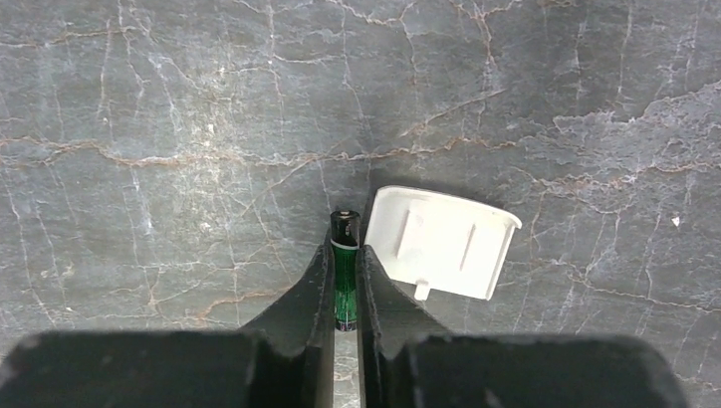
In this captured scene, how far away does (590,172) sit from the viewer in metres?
0.150

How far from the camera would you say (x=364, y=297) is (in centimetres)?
9.7

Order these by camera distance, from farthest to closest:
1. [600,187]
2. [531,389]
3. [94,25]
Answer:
1. [600,187]
2. [94,25]
3. [531,389]

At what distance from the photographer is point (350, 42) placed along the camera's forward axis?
0.134 meters

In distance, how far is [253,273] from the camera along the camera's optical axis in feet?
0.507

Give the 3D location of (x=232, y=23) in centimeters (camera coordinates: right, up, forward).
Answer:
(-3.9, 5.5, 13.1)

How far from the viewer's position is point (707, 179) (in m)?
0.152

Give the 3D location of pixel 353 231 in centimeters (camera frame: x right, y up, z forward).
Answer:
(-0.3, -0.9, 14.6)

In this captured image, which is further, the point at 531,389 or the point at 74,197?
the point at 74,197

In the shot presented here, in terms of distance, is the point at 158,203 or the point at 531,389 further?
the point at 158,203

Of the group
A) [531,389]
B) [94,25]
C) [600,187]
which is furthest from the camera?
[600,187]

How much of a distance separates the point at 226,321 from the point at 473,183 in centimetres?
10.3

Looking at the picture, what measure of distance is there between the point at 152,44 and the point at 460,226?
11.6 cm

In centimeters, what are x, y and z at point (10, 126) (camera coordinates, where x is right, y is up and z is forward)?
(-11.3, 2.5, 13.6)

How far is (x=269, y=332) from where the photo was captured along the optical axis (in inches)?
2.98

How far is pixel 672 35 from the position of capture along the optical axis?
0.453 feet

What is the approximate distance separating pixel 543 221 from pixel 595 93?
46mm

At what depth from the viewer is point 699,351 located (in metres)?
0.173

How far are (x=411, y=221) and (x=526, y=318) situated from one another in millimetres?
62

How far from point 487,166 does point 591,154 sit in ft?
0.117

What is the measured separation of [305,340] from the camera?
0.071 m

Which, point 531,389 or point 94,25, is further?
point 94,25

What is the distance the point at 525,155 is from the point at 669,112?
5.0cm
